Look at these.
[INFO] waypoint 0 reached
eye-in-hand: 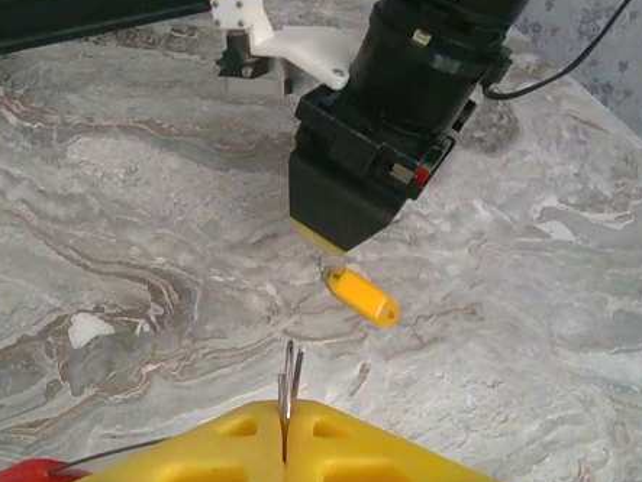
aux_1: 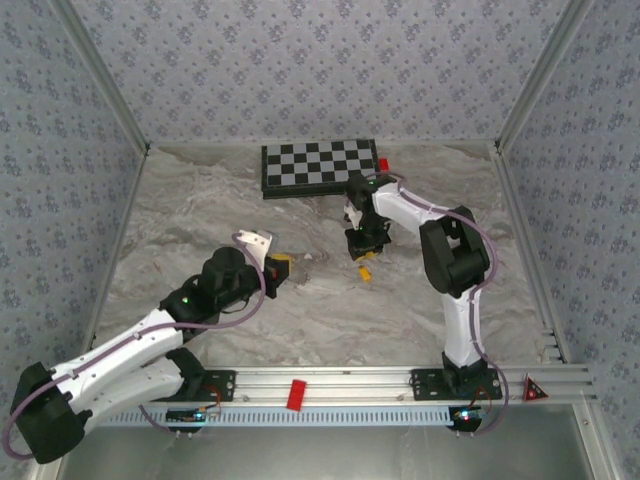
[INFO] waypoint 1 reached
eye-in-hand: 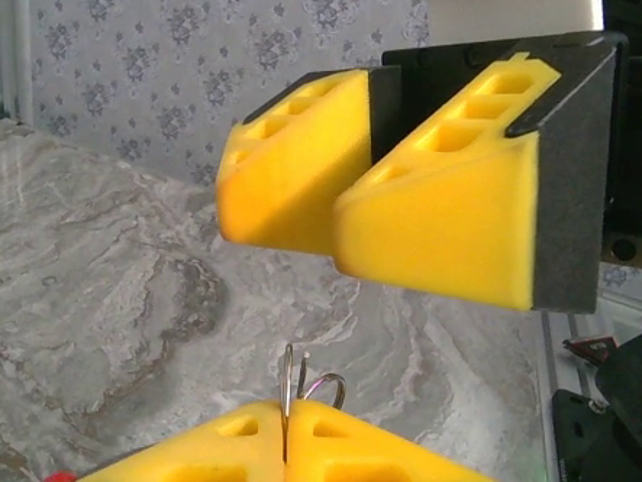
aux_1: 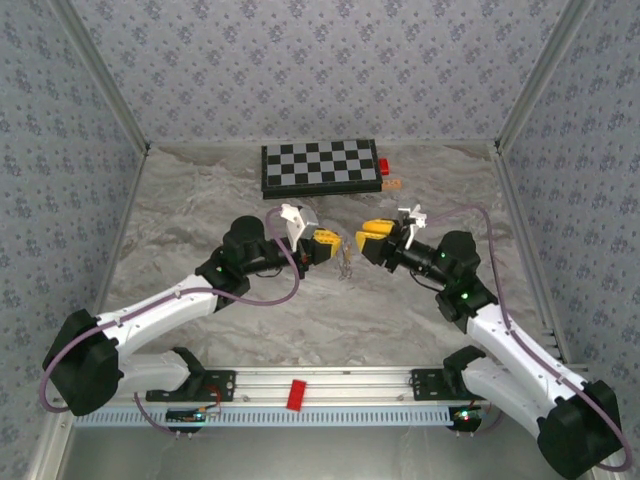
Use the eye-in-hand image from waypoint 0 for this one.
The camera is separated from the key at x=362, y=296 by 0.337 metres.
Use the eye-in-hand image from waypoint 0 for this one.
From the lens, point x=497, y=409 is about 0.347 metres away.
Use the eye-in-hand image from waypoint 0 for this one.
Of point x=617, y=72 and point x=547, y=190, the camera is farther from point x=617, y=72.
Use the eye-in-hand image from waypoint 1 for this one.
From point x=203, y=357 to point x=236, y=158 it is 0.350 metres.
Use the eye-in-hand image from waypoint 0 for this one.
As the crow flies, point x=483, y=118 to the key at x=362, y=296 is 0.268 metres.
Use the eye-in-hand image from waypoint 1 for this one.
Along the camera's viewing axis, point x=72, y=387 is 0.404 metres out.
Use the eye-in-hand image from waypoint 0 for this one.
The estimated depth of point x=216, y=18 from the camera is 0.271 metres.
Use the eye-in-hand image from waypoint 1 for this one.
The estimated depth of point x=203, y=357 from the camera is 0.460 metres.
